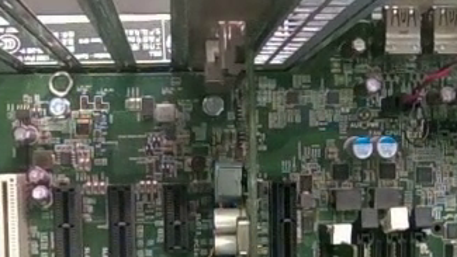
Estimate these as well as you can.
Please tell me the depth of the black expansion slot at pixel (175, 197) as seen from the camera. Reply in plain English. About 212 mm from the camera.
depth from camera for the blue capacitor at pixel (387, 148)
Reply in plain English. Roughly 212 mm from the viewpoint.
